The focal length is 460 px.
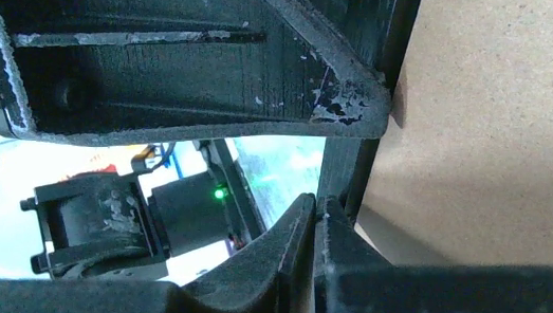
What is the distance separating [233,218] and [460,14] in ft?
1.056

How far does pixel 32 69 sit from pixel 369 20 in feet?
0.243

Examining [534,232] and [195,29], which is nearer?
[534,232]

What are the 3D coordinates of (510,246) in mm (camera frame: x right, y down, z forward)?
(47, 18, 87)

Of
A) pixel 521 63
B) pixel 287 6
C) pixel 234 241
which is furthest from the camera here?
pixel 234 241

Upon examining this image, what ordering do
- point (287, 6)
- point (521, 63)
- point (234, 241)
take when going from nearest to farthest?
point (521, 63) < point (287, 6) < point (234, 241)

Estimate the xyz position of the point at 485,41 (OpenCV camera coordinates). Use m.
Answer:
(0.038, -0.021, 0.078)

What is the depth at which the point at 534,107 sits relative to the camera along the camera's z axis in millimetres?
72

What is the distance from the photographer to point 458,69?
87 mm

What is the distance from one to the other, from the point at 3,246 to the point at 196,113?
276 mm

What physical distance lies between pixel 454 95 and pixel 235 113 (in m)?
0.052

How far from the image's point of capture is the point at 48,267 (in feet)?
1.072

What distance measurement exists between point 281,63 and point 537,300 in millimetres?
84

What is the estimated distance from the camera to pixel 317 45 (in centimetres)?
10.2

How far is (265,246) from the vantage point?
98 mm

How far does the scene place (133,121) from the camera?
0.373 feet

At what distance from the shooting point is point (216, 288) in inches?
2.96

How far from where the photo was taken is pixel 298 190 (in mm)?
259

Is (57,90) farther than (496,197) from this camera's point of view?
Yes

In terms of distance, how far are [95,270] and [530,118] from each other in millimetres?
325

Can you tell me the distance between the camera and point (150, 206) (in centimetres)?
37.9

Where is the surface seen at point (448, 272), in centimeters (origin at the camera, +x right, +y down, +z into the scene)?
(1.3, 0.9, 3.3)

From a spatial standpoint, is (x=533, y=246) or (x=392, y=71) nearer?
(x=533, y=246)
